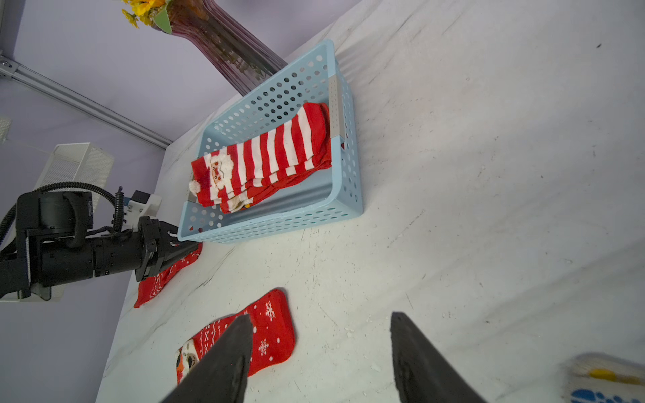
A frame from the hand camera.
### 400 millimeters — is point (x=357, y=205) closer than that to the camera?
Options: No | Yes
Yes

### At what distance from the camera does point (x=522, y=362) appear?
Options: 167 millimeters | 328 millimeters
167 millimeters

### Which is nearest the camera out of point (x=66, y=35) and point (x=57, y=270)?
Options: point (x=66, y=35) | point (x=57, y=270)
point (x=57, y=270)

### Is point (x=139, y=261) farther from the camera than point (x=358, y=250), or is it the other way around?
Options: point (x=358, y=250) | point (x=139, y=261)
point (x=139, y=261)

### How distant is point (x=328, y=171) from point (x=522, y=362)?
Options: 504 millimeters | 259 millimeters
259 millimeters

